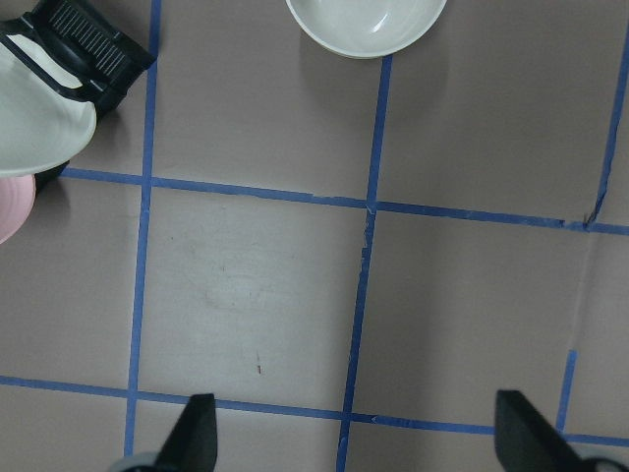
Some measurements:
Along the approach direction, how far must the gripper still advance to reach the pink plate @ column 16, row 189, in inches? approx. 12.0 inches
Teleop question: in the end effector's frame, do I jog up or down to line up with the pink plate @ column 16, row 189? up
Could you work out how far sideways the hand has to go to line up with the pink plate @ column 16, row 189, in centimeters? left by 31.7 centimeters
